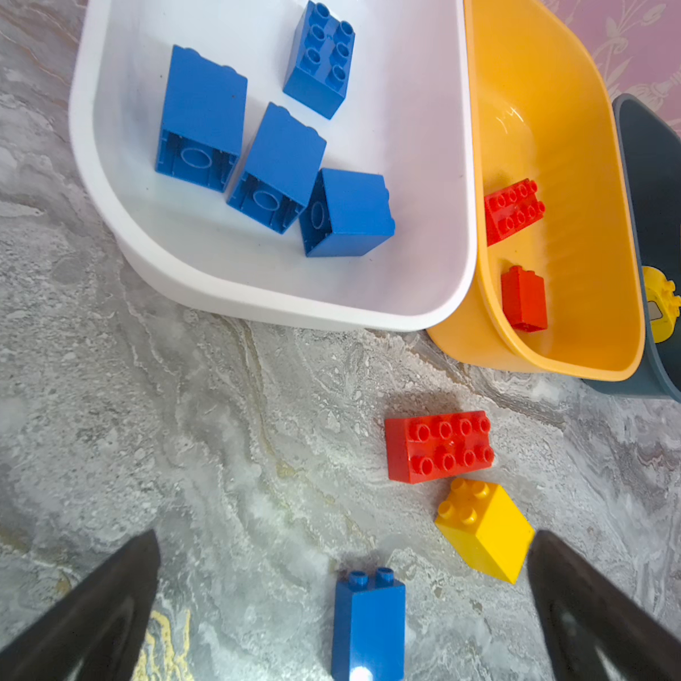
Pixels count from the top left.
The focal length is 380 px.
In which direction, leftward or rightward from the camera, would a sideways sweep of the blue lego at (206,88) bring it into contact with the yellow brick at (482,521)? Answer: Rightward
Should someone behind the camera, looking the same way, grab the yellow brick at (482,521) with their right or left hand if they want to reach across their body? Answer: Left
Suppose a light puff of air blows the small blue brick at (368,618) slightly toward the camera's left. Do the small blue brick at (368,618) and the blue lego at (206,88) end up further apart or closer together? Answer: Closer together
As the wrist camera sees it, which direction, right or left, takes the gripper away from contact with the small red lego at (436,448)? Answer: Left
With y measured upward from the image's bottom edge, which of the yellow brick at (482,521) or the blue lego at (206,88) comes first when sorting by y descending? Answer: The blue lego
